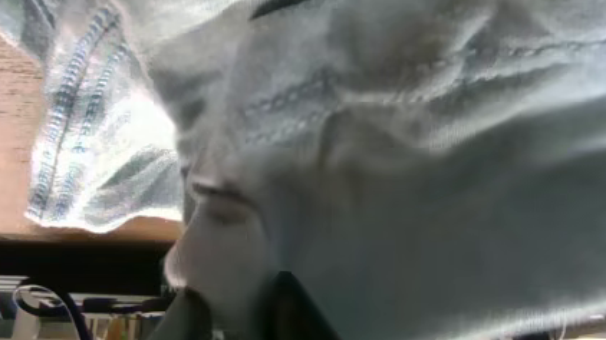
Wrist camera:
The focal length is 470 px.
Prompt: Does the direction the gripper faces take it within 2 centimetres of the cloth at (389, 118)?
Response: No.

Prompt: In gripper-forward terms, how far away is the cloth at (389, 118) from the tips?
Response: Around 4.0 centimetres.

